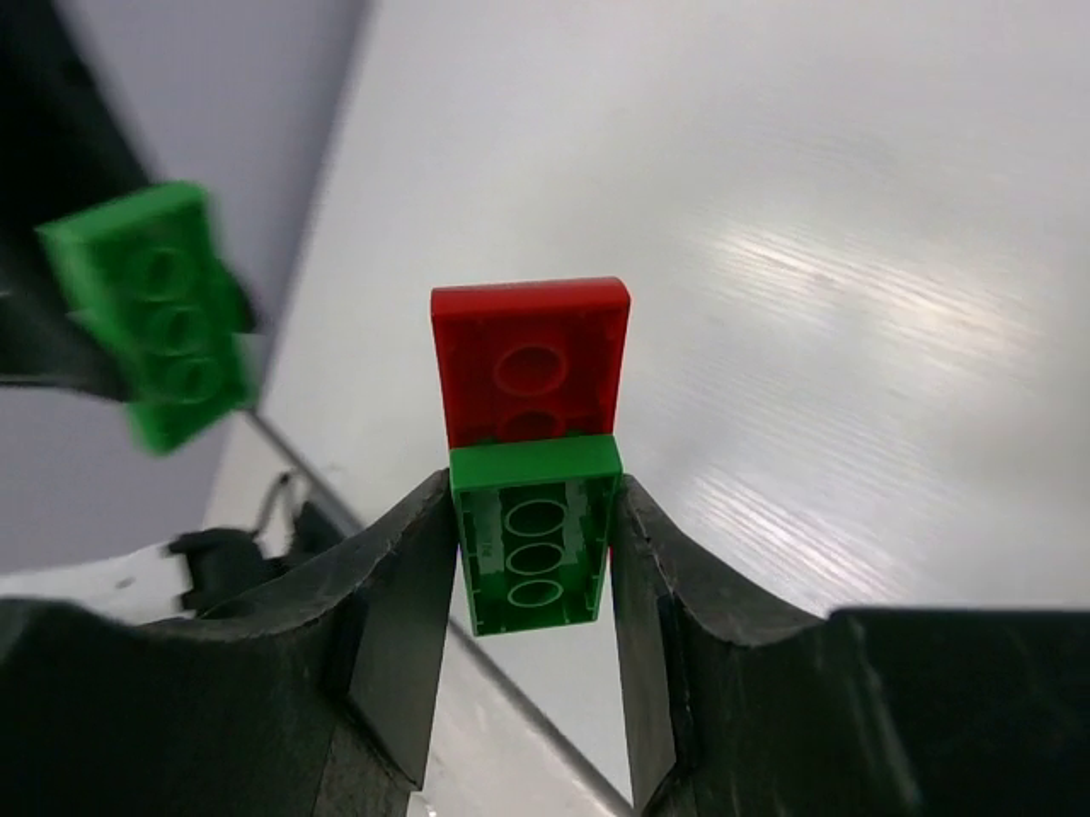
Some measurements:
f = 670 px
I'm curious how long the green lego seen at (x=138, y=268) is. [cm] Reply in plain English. The estimate for the length of the green lego seen at (x=138, y=268) is 6 centimetres.
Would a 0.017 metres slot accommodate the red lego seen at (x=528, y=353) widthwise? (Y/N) N.
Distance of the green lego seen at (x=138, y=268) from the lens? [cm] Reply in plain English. The green lego seen at (x=138, y=268) is at a depth of 14 centimetres.
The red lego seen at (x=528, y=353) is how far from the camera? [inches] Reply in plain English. The red lego seen at (x=528, y=353) sits 5 inches from the camera.
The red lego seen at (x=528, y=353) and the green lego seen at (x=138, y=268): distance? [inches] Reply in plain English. The direct distance between the red lego seen at (x=528, y=353) and the green lego seen at (x=138, y=268) works out to 3 inches.
